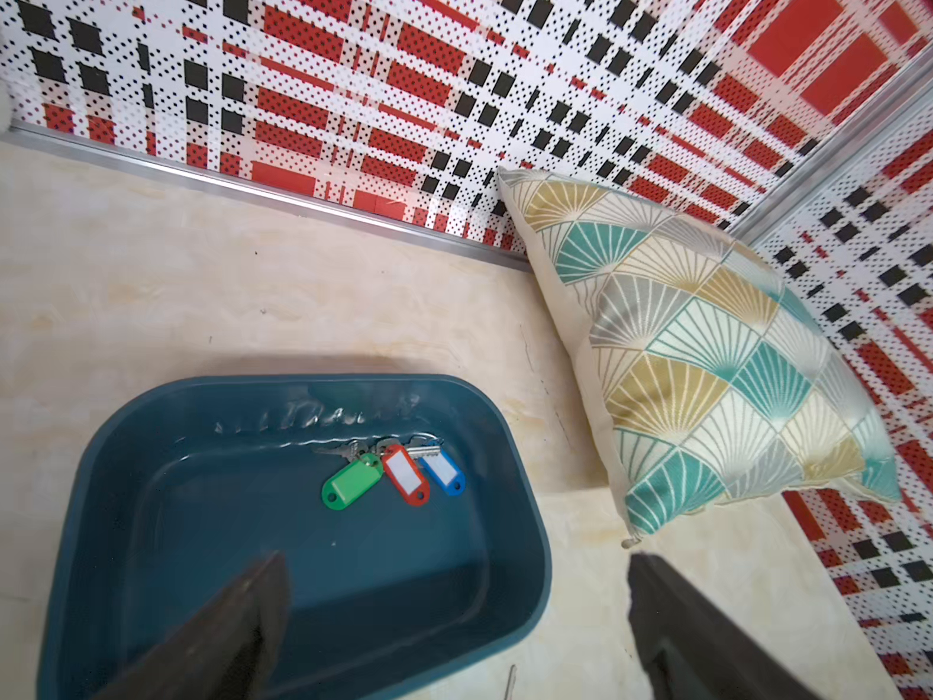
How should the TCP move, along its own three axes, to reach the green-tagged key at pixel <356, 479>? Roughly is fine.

Move 3 inches left, 5 inches down and 6 inches forward.

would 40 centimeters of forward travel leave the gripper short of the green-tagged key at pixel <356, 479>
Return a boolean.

false

